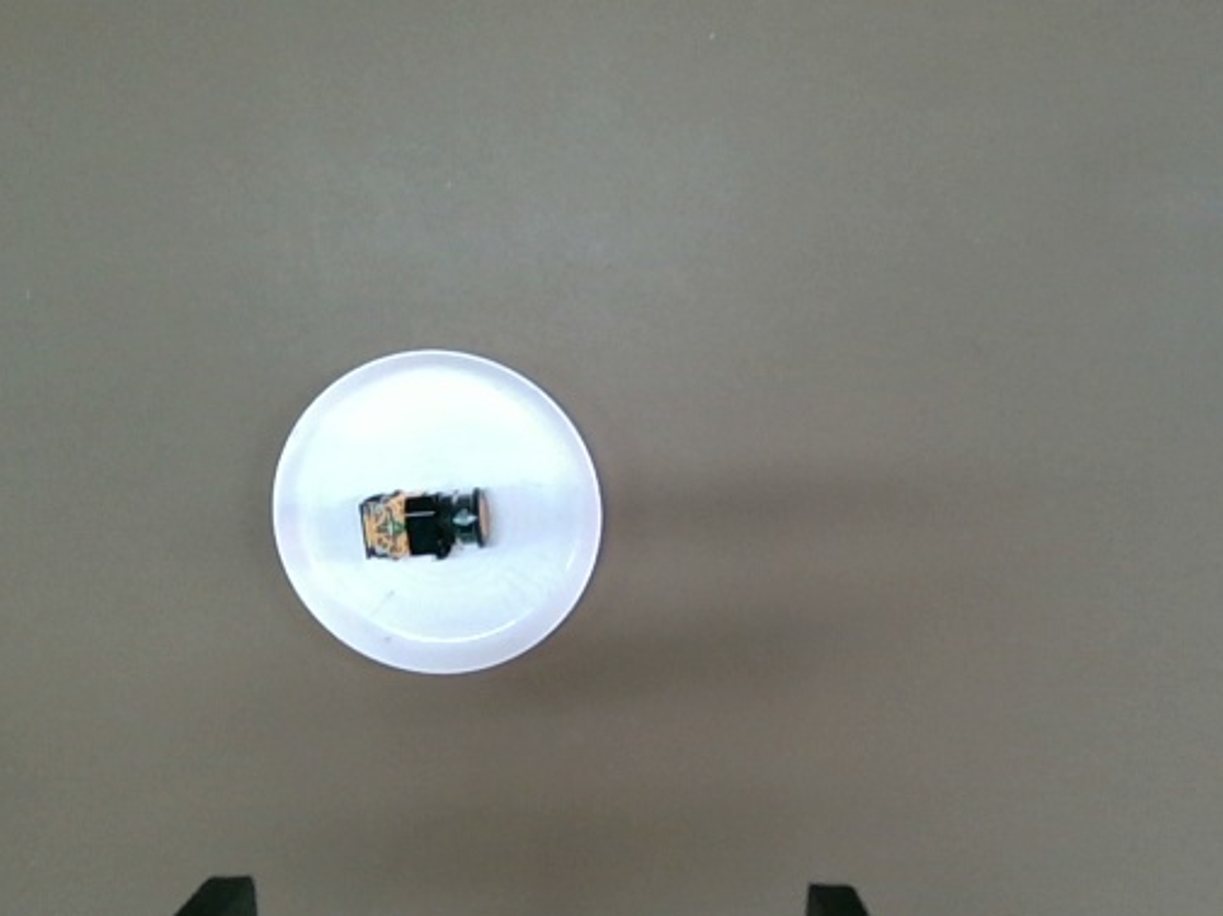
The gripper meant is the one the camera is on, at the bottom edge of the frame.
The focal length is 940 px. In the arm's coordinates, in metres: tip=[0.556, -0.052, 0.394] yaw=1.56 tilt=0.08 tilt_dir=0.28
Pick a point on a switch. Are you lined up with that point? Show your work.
Switch: pixel (422, 522)
Where the gripper would land: (560, 538)
Error right in the image: about -0.076 m
Error up in the image: about 0.014 m
Image right, in the arm's axes = (cos(yaw), sin(yaw)) = (cos(1.56), sin(1.56)) = (0.011, 1.000)
Image up, in the arm's axes = (-sin(yaw), cos(yaw)) = (-1.000, 0.011)
Move = error right * image right + error up * image up = -0.076 * (0.011, 1.000) + 0.014 * (-1.000, 0.011) = (-0.015, -0.076) m
Goal = tip + move = (0.556, -0.052) + (-0.015, -0.076) = (0.541, -0.128) m
Distance to move = sqrt((-0.015)^2 + (-0.076)^2) = 0.077 m
Lined up (within 0.02 m)? 0.077 >= 0.02, so no
